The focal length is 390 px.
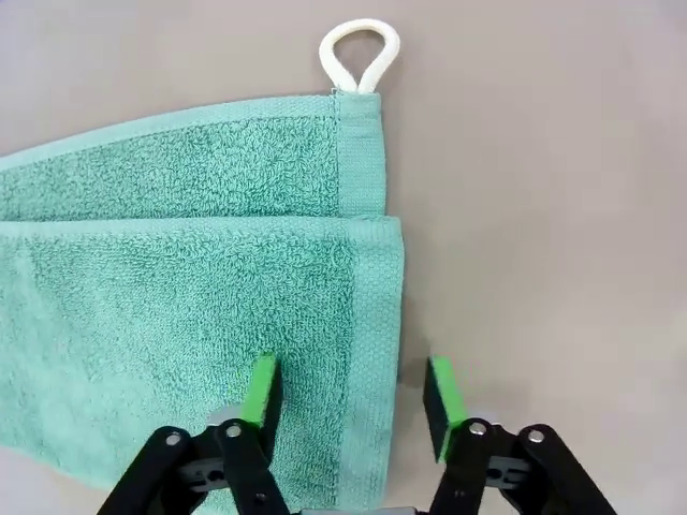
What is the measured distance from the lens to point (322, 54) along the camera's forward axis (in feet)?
0.404

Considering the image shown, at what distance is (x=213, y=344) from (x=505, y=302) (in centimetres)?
11.9

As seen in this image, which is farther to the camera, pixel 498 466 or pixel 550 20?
pixel 550 20

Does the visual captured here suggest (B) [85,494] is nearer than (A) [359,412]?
No

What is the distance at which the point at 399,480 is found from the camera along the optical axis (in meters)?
0.174

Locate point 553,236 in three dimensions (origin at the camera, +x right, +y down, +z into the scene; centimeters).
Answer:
(8.2, -1.2, 13.9)

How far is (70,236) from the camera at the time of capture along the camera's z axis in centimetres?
14.2

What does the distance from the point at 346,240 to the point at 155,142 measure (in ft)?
0.279

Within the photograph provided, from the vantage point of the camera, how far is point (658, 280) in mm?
141

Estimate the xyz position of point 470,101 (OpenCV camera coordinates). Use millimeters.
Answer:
(45, -60, 127)

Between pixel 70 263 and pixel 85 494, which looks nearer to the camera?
pixel 70 263

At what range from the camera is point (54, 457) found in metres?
0.180

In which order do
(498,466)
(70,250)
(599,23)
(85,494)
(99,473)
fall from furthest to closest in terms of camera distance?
(85,494) > (99,473) > (70,250) > (599,23) > (498,466)

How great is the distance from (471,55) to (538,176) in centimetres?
5.2

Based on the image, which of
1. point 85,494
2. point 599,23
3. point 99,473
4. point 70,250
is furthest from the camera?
point 85,494

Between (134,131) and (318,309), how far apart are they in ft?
0.338

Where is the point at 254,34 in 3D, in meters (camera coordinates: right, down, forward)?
(-0.034, -0.087, 0.124)

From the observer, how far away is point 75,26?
0.396ft

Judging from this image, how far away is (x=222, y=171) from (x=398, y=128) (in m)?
0.066

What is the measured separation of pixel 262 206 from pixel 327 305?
0.044 m

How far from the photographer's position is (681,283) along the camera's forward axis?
0.140 meters

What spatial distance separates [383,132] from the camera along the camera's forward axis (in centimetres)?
13.2

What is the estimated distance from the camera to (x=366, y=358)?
145mm
